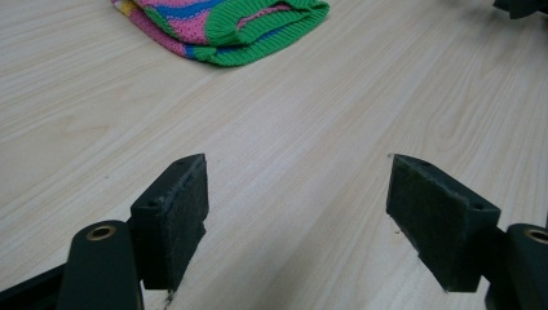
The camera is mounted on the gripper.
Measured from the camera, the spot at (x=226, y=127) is 18.0 centimetres away.
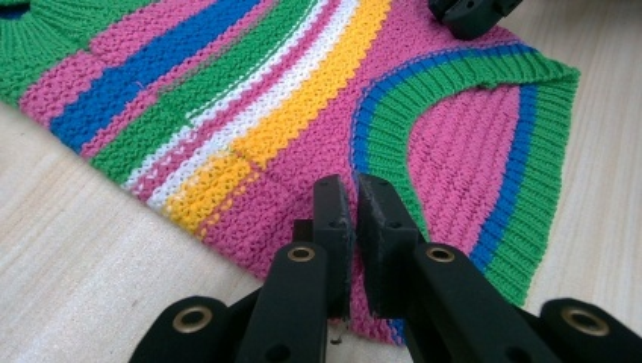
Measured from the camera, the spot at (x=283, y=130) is 10.9 centimetres away.
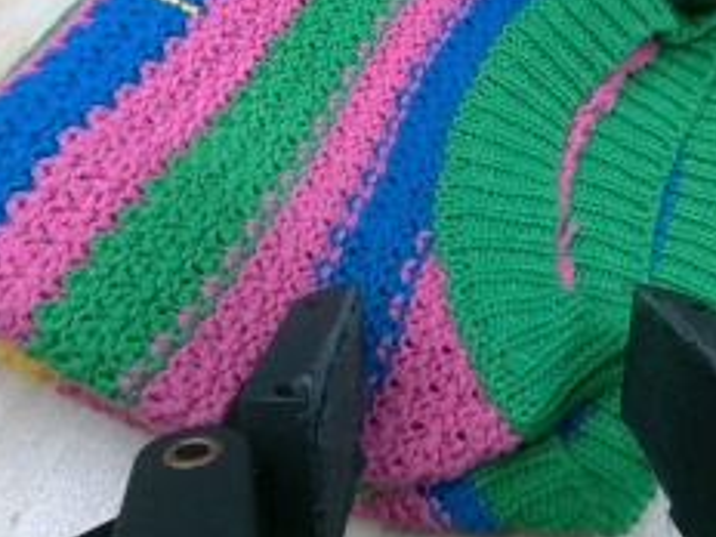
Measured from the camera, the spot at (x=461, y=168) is 11.4 centimetres away.
